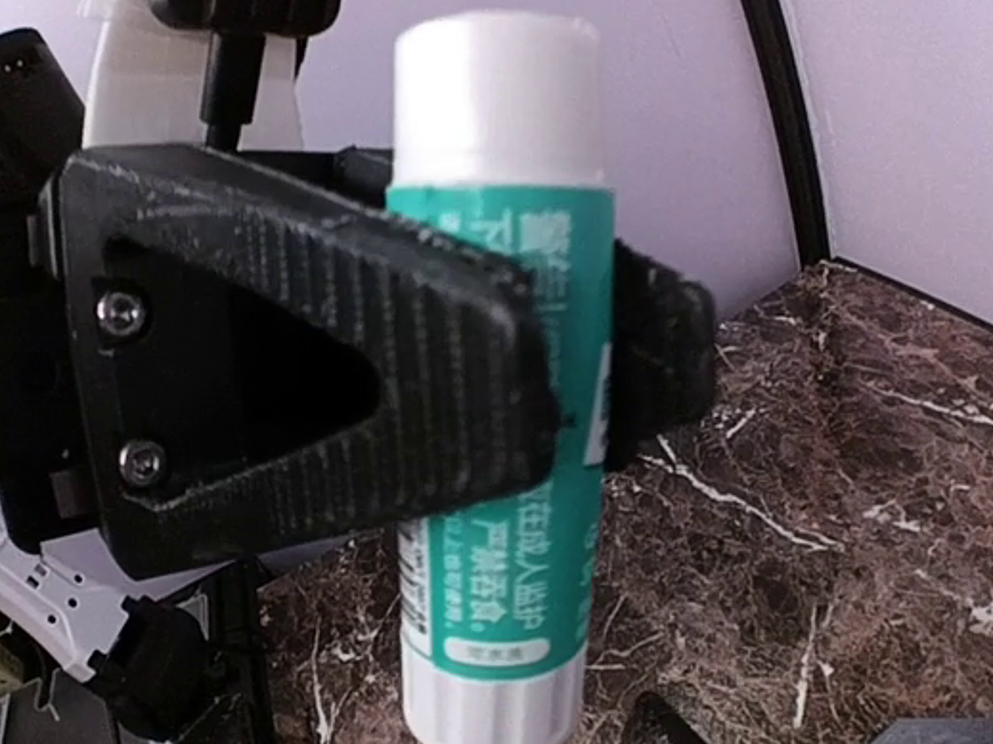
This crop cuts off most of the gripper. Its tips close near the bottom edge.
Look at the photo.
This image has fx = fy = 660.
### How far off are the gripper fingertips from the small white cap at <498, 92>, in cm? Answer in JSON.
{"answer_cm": 8.8}

